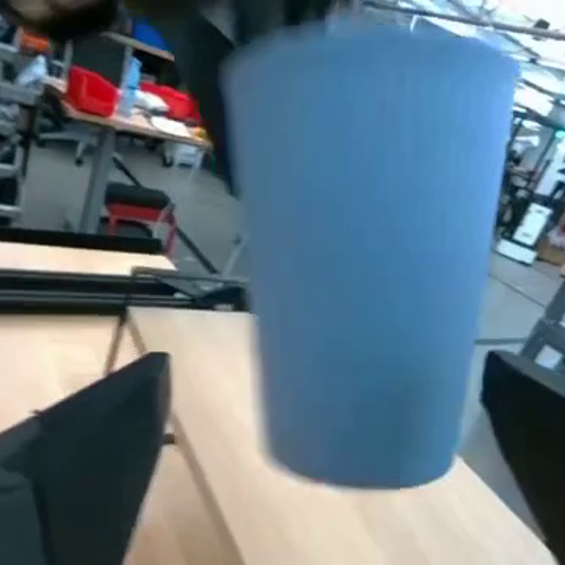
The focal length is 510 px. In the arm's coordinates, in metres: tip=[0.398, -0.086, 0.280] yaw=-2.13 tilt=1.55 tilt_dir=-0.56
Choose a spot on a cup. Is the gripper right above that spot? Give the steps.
Cup: at (369, 250)
Going straight down, the gripper lands: below the picture
Offset right in the picture ≈ 0.005 m
Offset up in the picture ≈ 0.021 m
Picture right, in the arm's axes = (cos(yaw), sin(yaw)) = (cos(-2.13), sin(-2.13)) = (-0.531, -0.848)
Picture up, in the arm's axes = (-sin(yaw), cos(yaw)) = (0.848, -0.531)
Move = offset right × picture right + offset up × picture up = 0.005 × (-0.531, -0.848) + 0.021 × (0.848, -0.531) = (0.015, -0.015) m
New position = tip + move = (0.398, -0.086) + (0.015, -0.015) = (0.413, -0.101) m
Distance to move = √(0.015² + (-0.015)²) = 0.021 m
Lined up (within 0.02 m)? 0.021 ≥ 0.02, so no
